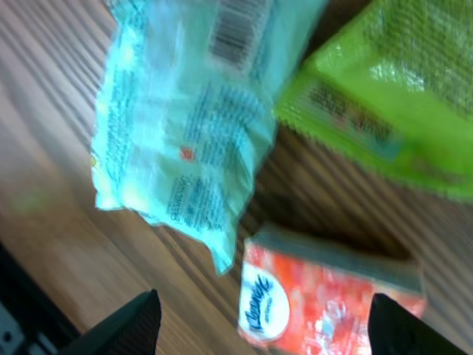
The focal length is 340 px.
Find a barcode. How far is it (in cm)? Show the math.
Location: (238, 47)
Edges: (215, 26), (259, 37)
Apparent span = sqrt((259 - 215)^2 + (37 - 26)^2) = 45 px
True span: about 1.6 cm
Depth = focal length * true span / apparent span = 340 * 1.6 / 45 = 12.1 cm
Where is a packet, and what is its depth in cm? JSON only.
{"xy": [203, 55], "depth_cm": 12.1}
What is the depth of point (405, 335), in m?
0.070
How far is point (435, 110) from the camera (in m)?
0.112
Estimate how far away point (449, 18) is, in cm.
10.1
